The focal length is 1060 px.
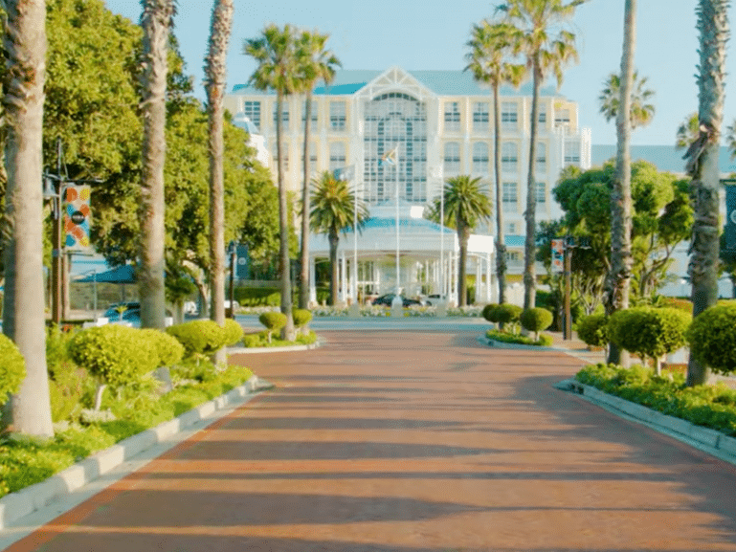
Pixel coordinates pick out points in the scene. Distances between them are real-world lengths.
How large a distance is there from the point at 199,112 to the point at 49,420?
26932 millimetres

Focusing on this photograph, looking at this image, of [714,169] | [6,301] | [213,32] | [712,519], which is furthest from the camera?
[213,32]

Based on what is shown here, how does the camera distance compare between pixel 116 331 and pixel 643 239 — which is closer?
pixel 116 331

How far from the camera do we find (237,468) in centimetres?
1119

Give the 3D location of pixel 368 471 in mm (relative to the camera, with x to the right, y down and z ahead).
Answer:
(10, 2006, 10853)

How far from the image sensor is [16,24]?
1144cm

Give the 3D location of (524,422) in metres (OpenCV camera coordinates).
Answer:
(2.28, 2.14, 15.43)

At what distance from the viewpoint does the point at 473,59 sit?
151 ft

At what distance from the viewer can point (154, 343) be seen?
1457cm

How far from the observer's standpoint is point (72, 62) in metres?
21.7

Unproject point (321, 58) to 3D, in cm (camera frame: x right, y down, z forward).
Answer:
(-185, -857, 4170)

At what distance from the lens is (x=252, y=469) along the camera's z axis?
1113 cm

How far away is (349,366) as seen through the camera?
28045 millimetres

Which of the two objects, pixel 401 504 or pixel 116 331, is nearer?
pixel 401 504

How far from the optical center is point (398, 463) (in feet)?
37.2

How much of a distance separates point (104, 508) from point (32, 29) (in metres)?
5.41

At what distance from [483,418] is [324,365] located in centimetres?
1315

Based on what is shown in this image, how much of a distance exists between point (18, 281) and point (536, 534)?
629 cm

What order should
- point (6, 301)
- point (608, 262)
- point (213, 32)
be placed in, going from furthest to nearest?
1. point (608, 262)
2. point (213, 32)
3. point (6, 301)

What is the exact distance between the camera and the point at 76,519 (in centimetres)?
856

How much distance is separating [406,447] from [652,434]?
3.61 meters

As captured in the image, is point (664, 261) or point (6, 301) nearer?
point (6, 301)

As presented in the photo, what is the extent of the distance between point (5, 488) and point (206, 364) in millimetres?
12872
